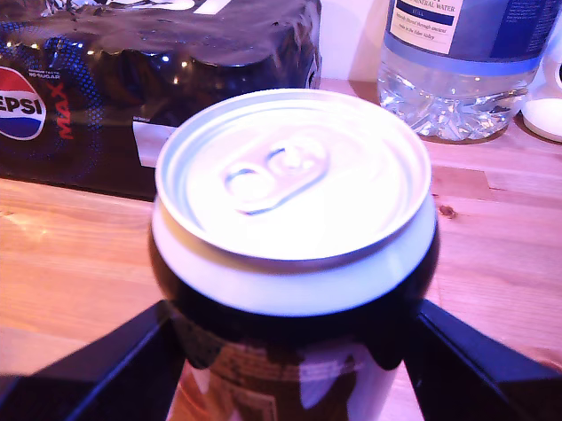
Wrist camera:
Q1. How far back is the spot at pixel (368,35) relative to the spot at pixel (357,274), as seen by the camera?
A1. 412 mm

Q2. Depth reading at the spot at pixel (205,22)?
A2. 311 mm

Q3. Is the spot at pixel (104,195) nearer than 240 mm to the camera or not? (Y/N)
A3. N

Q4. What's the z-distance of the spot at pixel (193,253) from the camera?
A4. 79 mm

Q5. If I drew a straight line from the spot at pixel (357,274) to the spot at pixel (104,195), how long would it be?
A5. 307 mm

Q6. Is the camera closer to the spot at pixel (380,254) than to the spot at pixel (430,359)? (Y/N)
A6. Y

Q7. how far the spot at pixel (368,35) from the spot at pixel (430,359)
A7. 462 mm

